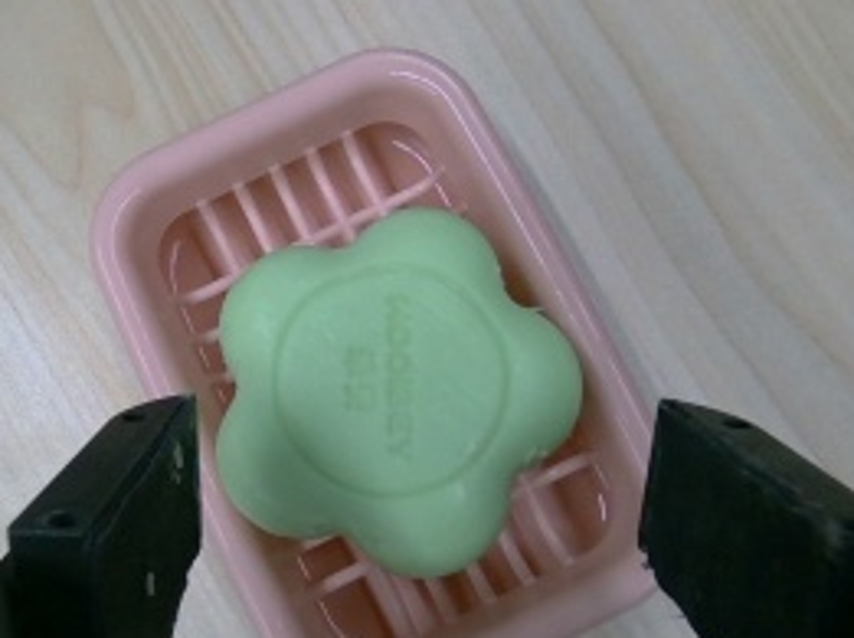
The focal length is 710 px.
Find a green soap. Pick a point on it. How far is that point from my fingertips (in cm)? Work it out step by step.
Where the fingertips would meet: pixel (408, 430), depth ≈ 11.2 cm
Green soap: pixel (407, 381), depth ≈ 11.7 cm
Forward = object depth - fingertip depth = 11.7 - 11.2 = 0.5 cm
Right of the fingertips ≈ 0.0 cm
Down from the fingertips ≈ -0.8 cm
Distance = √(forward² + right² + down²) = √(0.5² + 0.0² + (-0.8)²) = 0.9 cm
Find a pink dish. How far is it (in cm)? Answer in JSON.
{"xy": [371, 142], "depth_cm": 15.5}
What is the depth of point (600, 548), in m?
0.141
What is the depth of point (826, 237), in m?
0.171
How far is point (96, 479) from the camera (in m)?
0.075
